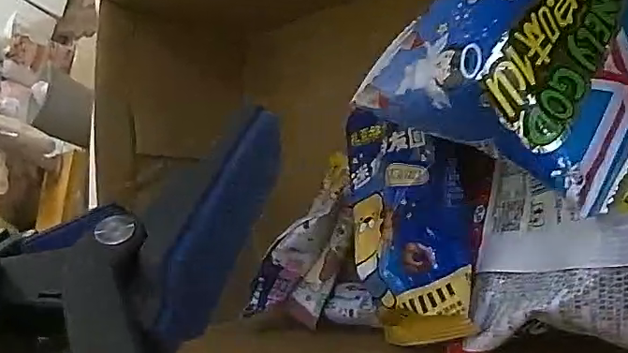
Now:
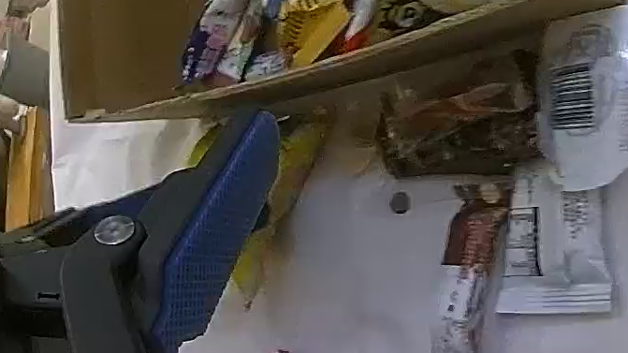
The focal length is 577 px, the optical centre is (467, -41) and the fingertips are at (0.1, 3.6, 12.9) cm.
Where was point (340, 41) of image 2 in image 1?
[454, 347]
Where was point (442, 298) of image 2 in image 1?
out of view
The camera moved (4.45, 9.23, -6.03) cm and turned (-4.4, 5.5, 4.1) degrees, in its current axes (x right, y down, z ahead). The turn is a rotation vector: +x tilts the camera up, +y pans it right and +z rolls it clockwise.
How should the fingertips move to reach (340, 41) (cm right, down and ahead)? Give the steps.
In image 1: (454, 347)
Lens distortion: too large to triangulate
Depth ≈ 25.1 cm
Right of the camera ≈ -5.7 cm
Down from the camera ≈ 3.7 cm
Offset = (right, down, depth) − fingertips = (-5.7, 3.7, 25.1) − (0.1, 3.6, 12.9) = (-5.8, 0.1, 12.2) cm
Between the fingers? no
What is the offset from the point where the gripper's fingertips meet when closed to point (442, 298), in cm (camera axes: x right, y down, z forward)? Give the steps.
In image 1: out of view, so can't triangulate
Depth ≈ 19.5 cm
Right of the camera ≈ -0.9 cm
Down from the camera ≈ 13.1 cm
Offset = (right, down, depth) − fingertips = (-0.9, 13.1, 19.5) − (0.1, 3.6, 12.9) = (-1.0, 9.5, 6.6) cm
Between the fingers? no
